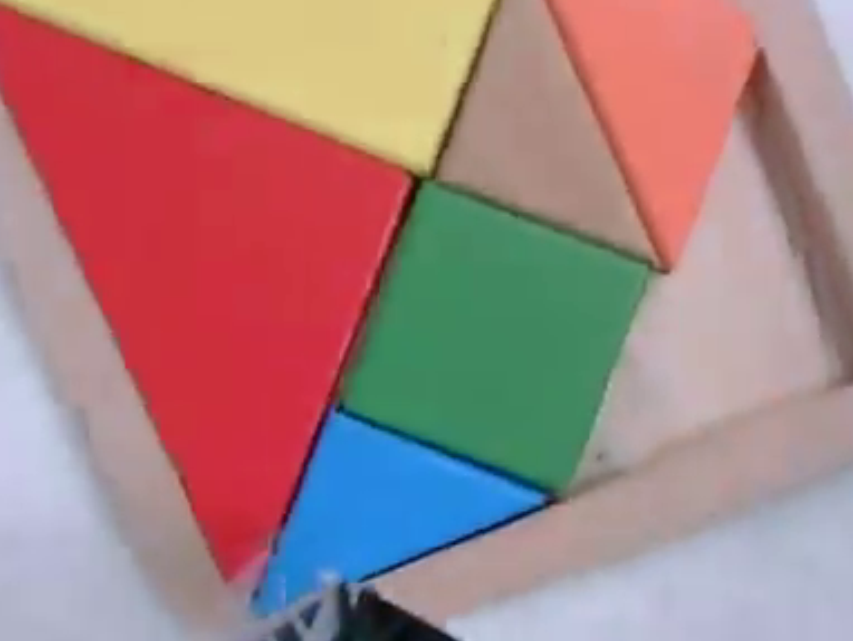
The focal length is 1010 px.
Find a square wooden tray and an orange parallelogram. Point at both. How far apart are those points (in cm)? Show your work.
Square wooden tray: at (769, 465), depth ≈ 14.9 cm
Orange parallelogram: at (646, 39), depth ≈ 14.2 cm
Gap in the image plane ≈ 6.3 cm
Depth gap = 14.9 − 14.2 = 0.7 cm
Distance = √(gap in the image plane² + depth gap²) = √(6.3² + 0.7²) = 6.3 cm
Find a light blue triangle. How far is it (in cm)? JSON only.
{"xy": [378, 510], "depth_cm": 14.9}
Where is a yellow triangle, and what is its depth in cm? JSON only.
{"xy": [280, 5], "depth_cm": 14.2}
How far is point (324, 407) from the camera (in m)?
0.147
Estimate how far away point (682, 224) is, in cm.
14.4
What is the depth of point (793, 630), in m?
0.158
